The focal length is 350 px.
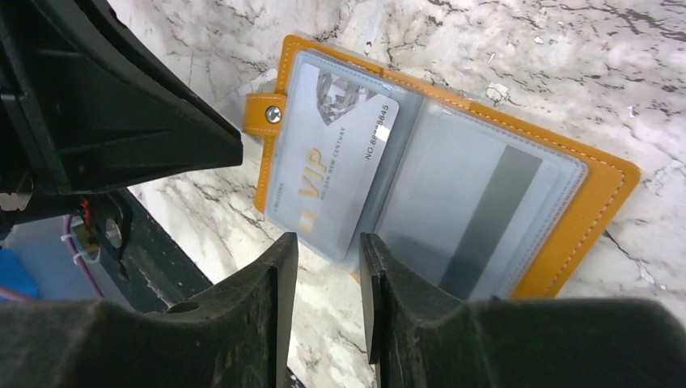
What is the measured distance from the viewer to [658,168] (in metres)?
0.11

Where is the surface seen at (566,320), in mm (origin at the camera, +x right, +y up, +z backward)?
(21, -12, -33)

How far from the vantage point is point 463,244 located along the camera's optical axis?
0.14 m

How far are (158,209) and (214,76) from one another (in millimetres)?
140

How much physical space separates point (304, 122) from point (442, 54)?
0.226 feet

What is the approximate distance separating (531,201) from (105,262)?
43.3 cm

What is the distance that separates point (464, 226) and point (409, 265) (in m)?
0.03

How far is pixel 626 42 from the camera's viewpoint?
0.356 feet

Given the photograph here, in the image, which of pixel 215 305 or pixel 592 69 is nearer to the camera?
pixel 215 305

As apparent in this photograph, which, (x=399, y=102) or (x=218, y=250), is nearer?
(x=399, y=102)

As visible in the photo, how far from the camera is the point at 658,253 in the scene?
0.376ft

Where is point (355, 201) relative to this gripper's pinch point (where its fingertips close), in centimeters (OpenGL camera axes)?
(1.1, 1.6, -1.6)

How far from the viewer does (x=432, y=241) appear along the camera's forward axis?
14.7cm

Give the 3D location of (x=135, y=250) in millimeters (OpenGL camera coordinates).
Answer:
(-205, -53, -340)

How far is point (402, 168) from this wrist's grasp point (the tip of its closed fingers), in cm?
4.3

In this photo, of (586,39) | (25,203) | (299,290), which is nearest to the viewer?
(586,39)

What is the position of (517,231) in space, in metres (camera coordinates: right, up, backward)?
(0.062, -0.013, -0.127)

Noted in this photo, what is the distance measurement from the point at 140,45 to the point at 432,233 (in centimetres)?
15.3

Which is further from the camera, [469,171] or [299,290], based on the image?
[299,290]

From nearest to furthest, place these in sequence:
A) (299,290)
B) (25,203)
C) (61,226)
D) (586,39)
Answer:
(586,39), (25,203), (299,290), (61,226)

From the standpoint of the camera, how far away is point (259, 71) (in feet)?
0.65

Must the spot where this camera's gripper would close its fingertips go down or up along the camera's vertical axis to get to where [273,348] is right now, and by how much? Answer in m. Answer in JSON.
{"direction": "down", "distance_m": 0.024}

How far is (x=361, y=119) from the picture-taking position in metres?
0.15

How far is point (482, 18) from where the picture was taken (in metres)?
0.13

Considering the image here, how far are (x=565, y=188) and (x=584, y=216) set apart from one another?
12 mm

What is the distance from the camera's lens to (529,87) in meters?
0.13

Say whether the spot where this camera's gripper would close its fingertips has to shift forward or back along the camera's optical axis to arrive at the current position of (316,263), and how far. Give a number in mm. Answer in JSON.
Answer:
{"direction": "forward", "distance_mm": 56}
